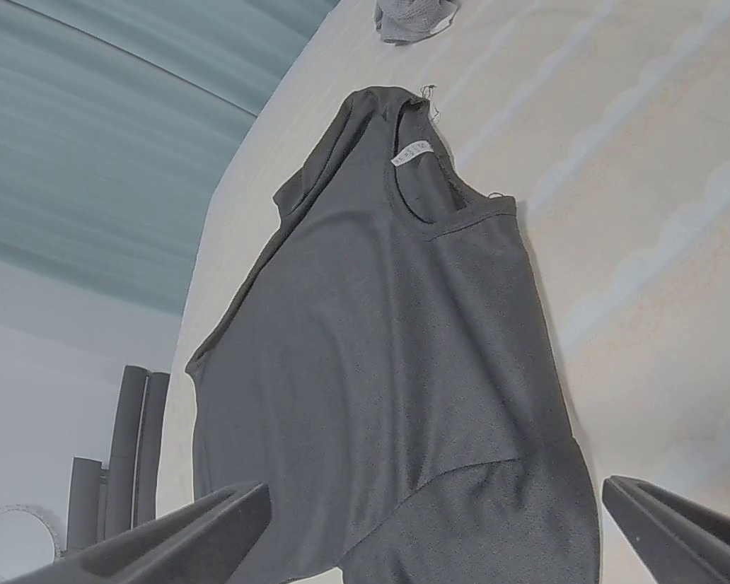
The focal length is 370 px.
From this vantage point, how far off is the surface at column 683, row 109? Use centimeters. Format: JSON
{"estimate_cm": 12.5}
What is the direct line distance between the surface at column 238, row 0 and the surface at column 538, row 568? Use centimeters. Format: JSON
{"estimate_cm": 177.7}
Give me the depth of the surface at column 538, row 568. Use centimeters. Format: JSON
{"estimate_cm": 11.7}
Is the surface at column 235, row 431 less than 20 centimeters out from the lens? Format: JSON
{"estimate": false}
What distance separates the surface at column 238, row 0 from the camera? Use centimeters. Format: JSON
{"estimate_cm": 121.5}
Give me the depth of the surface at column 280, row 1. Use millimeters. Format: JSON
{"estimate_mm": 1241}
